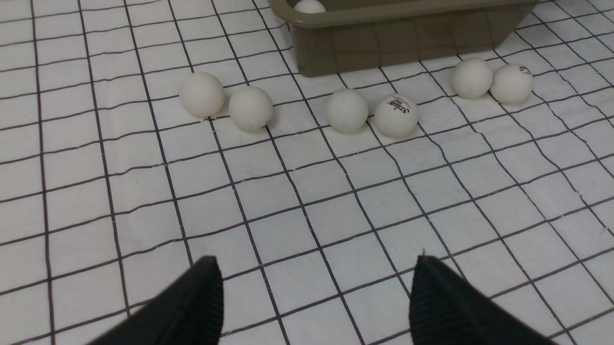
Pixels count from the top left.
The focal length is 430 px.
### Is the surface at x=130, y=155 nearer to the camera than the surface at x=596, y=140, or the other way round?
surface at x=130, y=155

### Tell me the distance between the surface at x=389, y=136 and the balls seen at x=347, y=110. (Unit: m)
0.052

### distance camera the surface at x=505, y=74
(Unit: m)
0.447

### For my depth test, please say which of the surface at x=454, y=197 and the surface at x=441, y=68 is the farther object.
surface at x=441, y=68

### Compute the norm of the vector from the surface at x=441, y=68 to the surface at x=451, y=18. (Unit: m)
0.068

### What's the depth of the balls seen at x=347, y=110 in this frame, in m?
0.394

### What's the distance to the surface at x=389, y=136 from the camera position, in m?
0.415

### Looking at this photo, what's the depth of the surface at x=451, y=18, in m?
0.431

